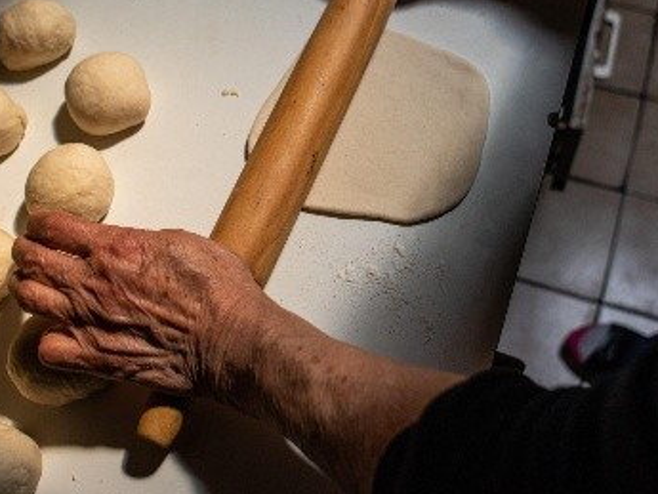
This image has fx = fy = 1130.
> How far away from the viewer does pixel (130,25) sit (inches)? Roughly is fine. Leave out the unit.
41
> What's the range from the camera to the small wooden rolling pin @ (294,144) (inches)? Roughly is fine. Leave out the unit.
36
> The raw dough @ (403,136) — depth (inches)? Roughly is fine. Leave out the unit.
38
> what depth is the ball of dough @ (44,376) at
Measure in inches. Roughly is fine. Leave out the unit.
34
